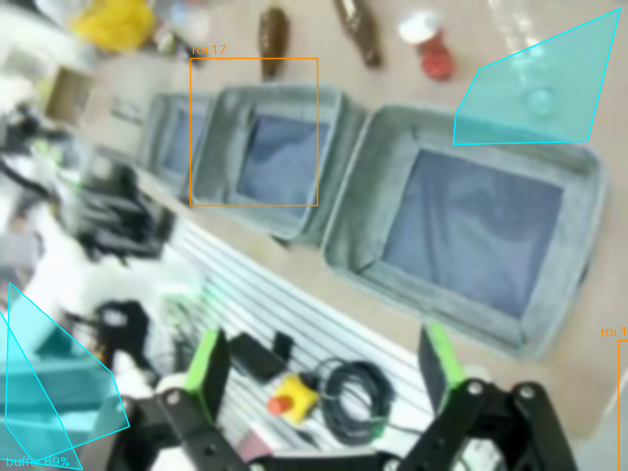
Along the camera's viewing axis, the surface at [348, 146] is 18.5 inches out.
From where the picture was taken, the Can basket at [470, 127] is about 14.1 inches away.
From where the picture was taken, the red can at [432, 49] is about 15.0 inches away.
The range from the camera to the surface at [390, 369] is 23.8 inches.
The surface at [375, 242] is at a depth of 18.5 inches.
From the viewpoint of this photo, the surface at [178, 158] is 33.2 inches away.
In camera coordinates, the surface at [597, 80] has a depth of 12.5 inches.
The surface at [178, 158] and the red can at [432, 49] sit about 26.7 inches from each other.
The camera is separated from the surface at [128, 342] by 73.9 inches.
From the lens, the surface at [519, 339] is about 13.4 inches away.
